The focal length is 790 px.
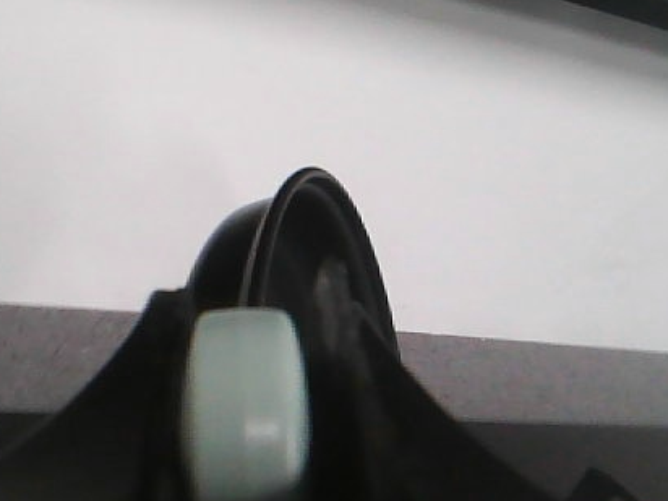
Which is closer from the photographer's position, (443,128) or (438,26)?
(438,26)

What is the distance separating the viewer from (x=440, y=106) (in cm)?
56.3

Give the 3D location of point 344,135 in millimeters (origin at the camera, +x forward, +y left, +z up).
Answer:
(549, -8, 80)

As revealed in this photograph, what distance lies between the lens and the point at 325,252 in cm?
26.0

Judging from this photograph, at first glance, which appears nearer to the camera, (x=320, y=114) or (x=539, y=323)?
(x=320, y=114)

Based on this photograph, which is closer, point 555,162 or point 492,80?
point 492,80

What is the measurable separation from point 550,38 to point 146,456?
539 millimetres

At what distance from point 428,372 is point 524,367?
117mm

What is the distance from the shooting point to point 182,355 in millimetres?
104

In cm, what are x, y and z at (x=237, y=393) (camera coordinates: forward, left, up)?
(9.3, 1.1, -1.6)

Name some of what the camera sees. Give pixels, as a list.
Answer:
- black frying pan (310, 232)

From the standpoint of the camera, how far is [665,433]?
75.4 cm

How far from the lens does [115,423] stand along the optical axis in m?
0.082

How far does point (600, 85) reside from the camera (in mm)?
605

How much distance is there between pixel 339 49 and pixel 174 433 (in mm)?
440

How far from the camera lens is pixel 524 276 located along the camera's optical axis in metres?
0.710

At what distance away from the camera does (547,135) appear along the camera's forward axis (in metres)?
0.617

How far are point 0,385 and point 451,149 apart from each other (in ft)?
1.136
